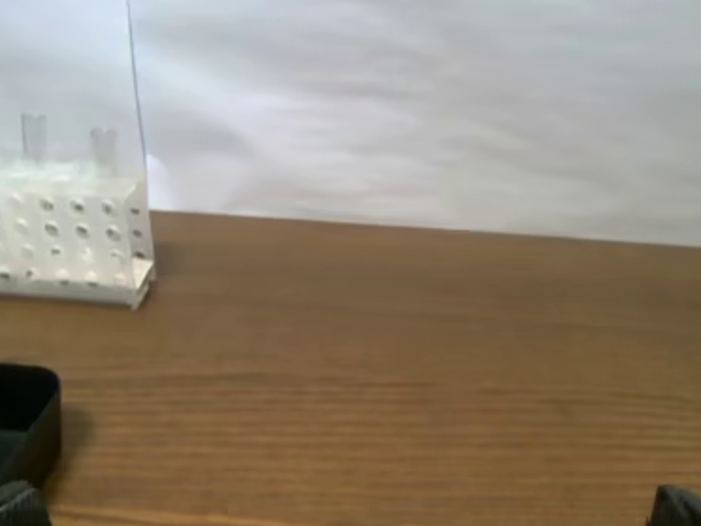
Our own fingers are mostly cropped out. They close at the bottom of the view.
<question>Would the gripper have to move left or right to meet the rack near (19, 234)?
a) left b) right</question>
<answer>a</answer>
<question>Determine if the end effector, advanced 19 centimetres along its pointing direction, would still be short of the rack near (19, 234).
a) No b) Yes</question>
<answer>b</answer>
